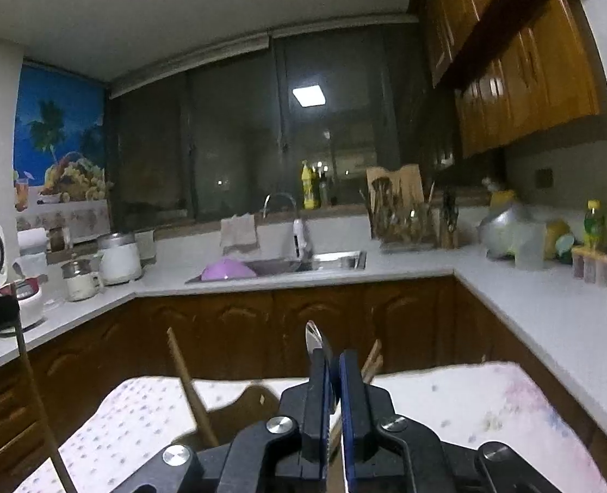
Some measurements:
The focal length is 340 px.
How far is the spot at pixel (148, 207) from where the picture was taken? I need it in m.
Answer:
2.21 m
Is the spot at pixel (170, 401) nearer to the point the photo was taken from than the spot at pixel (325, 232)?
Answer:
yes
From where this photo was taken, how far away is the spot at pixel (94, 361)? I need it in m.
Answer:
1.13 m
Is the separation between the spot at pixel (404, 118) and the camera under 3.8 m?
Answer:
yes
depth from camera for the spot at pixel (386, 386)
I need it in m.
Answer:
0.53 m
